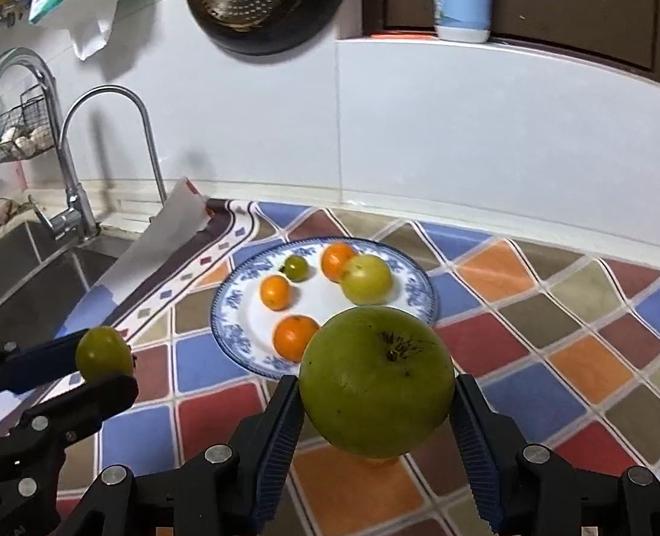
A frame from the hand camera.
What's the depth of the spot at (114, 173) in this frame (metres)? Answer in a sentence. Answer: Relative to the camera, the spot at (114, 173) sits at a depth of 0.620 m.
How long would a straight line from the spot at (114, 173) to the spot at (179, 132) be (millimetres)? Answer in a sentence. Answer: The real-world distance between the spot at (114, 173) and the spot at (179, 132) is approximately 226 mm.
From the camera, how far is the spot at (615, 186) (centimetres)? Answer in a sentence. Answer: From the viewpoint of this photo, the spot at (615, 186) is 30.7 cm away.
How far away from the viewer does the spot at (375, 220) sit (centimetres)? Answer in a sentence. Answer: The distance between the lens and the spot at (375, 220) is 42.8 cm.
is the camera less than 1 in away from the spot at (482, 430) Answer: Nope
